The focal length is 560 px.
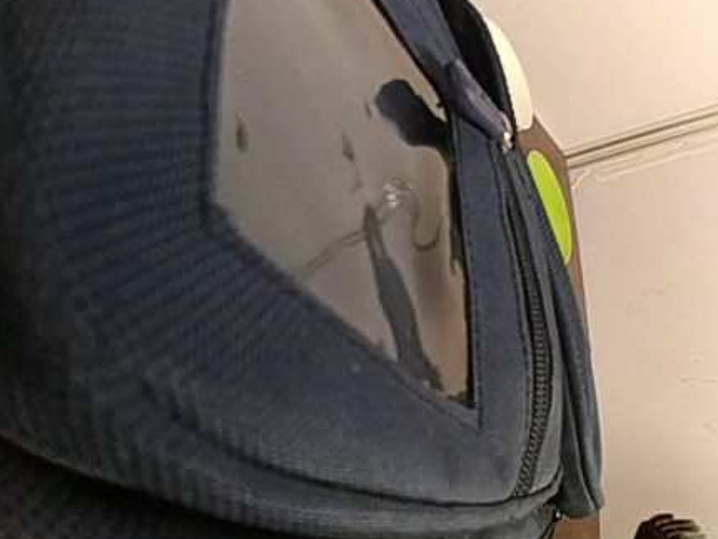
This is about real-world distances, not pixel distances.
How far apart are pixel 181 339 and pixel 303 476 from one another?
0.03m

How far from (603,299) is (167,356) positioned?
0.89 meters

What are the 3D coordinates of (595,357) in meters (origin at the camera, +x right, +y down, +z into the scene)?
(0.373, 0.142, 0.830)

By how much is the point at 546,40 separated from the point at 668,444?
602mm

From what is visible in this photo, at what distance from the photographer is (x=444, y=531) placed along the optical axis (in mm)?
94

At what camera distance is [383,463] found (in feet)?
0.28

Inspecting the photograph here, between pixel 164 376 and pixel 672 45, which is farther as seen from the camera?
pixel 672 45

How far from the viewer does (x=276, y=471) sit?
2.79 inches

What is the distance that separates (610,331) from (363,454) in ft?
2.77

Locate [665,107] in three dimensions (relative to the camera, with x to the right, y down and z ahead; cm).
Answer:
(50.1, -26.5, 80.1)

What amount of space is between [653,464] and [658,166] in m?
0.49

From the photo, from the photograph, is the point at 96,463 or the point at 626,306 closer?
the point at 96,463

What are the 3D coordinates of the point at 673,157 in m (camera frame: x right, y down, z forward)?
(0.535, -0.190, 0.842)

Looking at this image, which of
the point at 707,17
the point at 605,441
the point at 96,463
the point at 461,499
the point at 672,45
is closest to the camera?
the point at 96,463

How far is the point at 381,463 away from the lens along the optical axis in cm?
8.6

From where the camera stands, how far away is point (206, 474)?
0.207 ft

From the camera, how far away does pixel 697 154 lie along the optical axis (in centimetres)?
81.3

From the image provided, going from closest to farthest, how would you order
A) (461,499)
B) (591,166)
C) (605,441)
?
(461,499)
(605,441)
(591,166)

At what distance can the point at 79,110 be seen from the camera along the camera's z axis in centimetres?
6.5

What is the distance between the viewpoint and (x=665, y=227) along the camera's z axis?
818mm

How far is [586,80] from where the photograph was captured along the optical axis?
2.491ft

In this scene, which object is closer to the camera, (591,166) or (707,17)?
(707,17)

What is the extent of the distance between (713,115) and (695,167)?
0.315 ft
